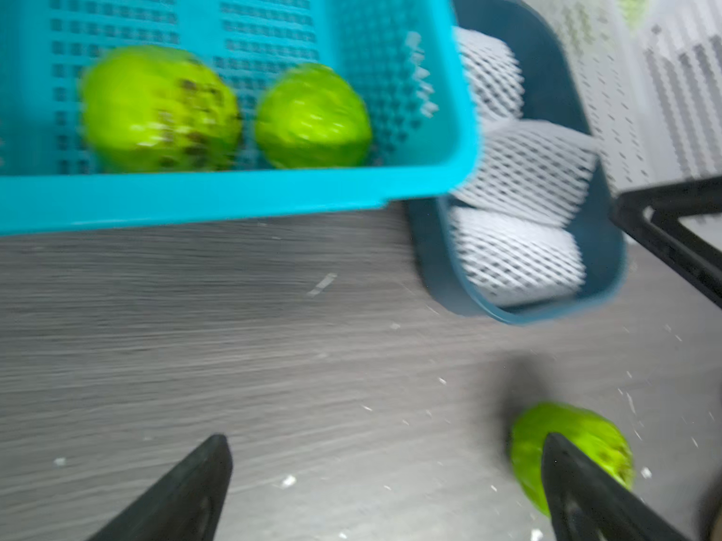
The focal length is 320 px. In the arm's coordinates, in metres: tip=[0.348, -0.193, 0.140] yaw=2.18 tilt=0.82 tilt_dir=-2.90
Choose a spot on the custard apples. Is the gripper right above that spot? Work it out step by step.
Custard apples: at (160, 108)
Where the gripper would land: (311, 410)
Offset right in the picture ≈ -0.088 m
Offset up in the picture ≈ 0.131 m
Picture right, in the arm's axes = (cos(yaw), sin(yaw)) = (cos(2.18), sin(2.18)) = (-0.572, 0.820)
Picture up, in the arm's axes = (-sin(yaw), cos(yaw)) = (-0.820, -0.572)
Move = offset right × picture right + offset up × picture up = -0.088 × (-0.572, 0.820) + 0.131 × (-0.820, -0.572) = (-0.057, -0.147) m
Target = tip + move = (0.348, -0.193) + (-0.057, -0.147) = (0.291, -0.340) m
Length of the move = √((-0.057)² + (-0.147)²) = 0.158 m
Lined up (within 0.02 m)? 0.158 ≥ 0.02, so no
